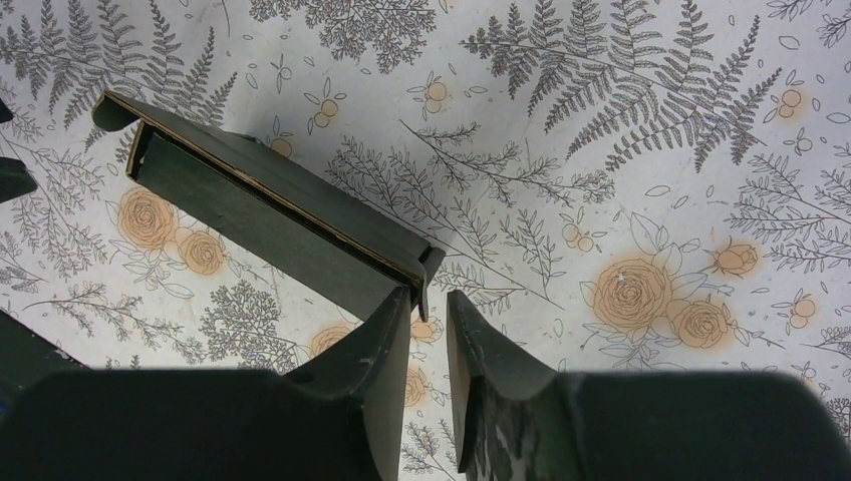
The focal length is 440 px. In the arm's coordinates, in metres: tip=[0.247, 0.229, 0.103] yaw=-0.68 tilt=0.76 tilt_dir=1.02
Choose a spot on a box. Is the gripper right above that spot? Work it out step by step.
Box: pixel (344, 250)
Going straight down, the gripper lands at: (450, 256)
Error right in the picture ≈ -0.034 m
Error up in the picture ≈ 0.015 m
Picture right, in the arm's axes = (cos(yaw), sin(yaw)) = (cos(-0.68), sin(-0.68)) = (0.778, -0.629)
Picture up, in the arm's axes = (-sin(yaw), cos(yaw)) = (0.629, 0.778)
Move = error right × picture right + error up × picture up = -0.034 × (0.778, -0.629) + 0.015 × (0.629, 0.778) = (-0.017, 0.033) m
Target = tip + move = (0.247, 0.229) + (-0.017, 0.033) = (0.230, 0.262) m
Distance to move = √((-0.017)² + 0.033²) = 0.037 m
Lined up (within 0.02 m)? 0.037 ≥ 0.02, so no
